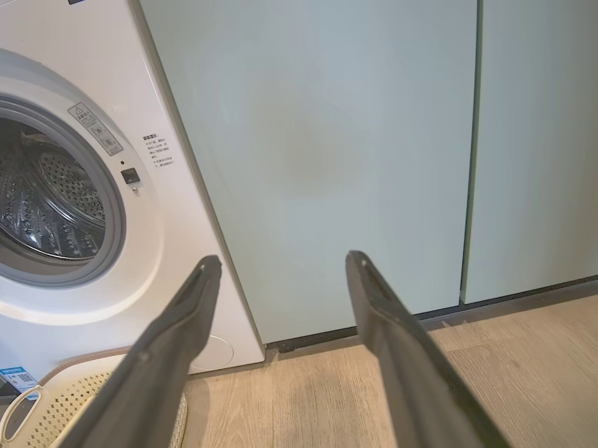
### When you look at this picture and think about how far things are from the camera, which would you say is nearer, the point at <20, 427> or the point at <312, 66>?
point at <312, 66>

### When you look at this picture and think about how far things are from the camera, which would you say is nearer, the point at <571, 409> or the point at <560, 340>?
point at <571, 409>

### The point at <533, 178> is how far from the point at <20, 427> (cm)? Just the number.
98.4

